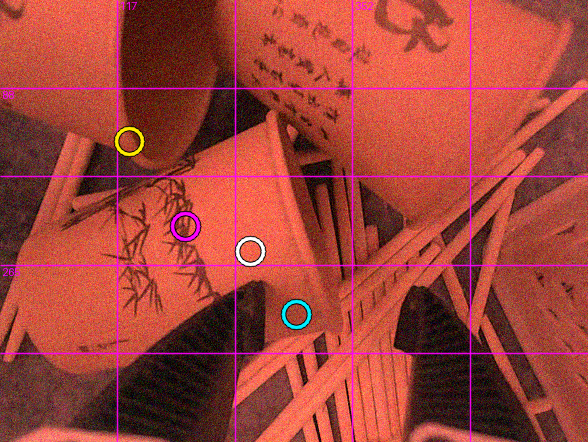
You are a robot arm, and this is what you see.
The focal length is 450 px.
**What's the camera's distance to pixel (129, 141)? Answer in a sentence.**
The depth of pixel (129, 141) is 4.6 in.

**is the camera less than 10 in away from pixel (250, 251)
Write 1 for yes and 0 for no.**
1

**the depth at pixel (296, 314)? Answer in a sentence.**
The range from the camera to pixel (296, 314) is 5.0 in.

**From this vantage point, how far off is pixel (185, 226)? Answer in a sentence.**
Pixel (185, 226) sits 4.8 in from the camera.

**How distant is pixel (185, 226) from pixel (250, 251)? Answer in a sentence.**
The 3D distance between pixel (250, 251) and pixel (185, 226) comes to 0.8 in.

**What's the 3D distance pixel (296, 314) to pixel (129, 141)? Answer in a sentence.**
The real-world distance between pixel (296, 314) and pixel (129, 141) is approximately 2.5 in.

